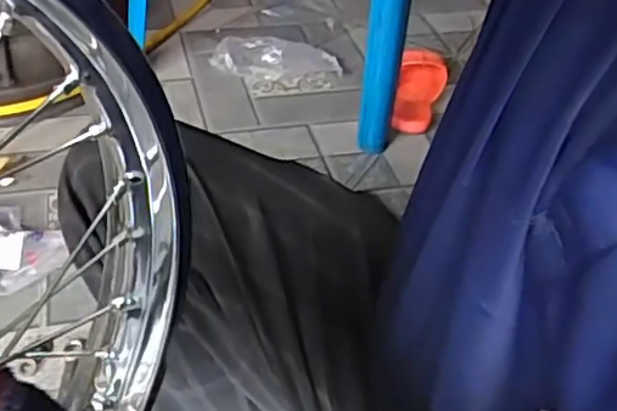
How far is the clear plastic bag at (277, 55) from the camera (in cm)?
131.9
